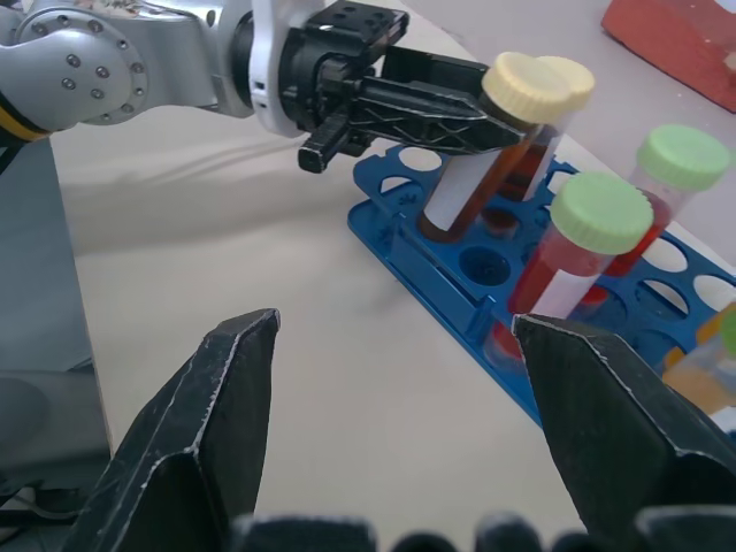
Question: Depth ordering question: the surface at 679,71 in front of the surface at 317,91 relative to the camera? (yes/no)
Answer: no

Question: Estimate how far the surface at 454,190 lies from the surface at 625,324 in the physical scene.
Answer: 4.3 in

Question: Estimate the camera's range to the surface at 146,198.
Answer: 11.6 in

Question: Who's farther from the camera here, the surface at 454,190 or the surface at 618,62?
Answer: the surface at 618,62

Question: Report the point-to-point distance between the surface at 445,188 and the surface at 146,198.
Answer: 7.7 in

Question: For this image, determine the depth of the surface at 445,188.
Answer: 8.7 in

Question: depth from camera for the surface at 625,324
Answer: 8.9 in

